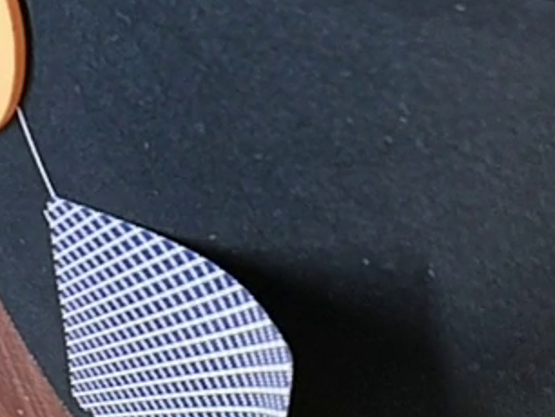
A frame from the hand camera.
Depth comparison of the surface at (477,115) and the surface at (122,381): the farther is the surface at (122,381).
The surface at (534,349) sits 8.8 cm from the camera.
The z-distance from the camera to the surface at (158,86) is 10.9 cm.
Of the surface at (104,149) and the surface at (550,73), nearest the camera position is the surface at (550,73).
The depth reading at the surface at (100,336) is 14.0 cm.
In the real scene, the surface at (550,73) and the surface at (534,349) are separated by 4.2 cm, point to point.
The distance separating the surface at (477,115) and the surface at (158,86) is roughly 5.7 cm.
